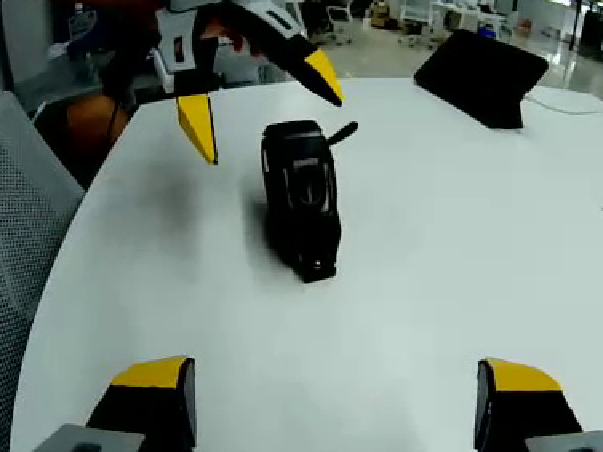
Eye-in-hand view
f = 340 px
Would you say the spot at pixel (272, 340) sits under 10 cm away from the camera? No
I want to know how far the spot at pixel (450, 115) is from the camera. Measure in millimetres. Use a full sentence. From the lens, the spot at pixel (450, 115) is about 454 mm away.
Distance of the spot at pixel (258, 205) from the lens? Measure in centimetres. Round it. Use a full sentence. Seen from the camera, the spot at pixel (258, 205) lies at a depth of 30 cm.
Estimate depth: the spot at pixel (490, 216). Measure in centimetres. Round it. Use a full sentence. Measured from the camera, the spot at pixel (490, 216) is 28 cm away.
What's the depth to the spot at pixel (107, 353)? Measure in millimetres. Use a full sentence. Relative to the camera, the spot at pixel (107, 353) sits at a depth of 190 mm.
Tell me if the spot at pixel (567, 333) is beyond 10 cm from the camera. Yes
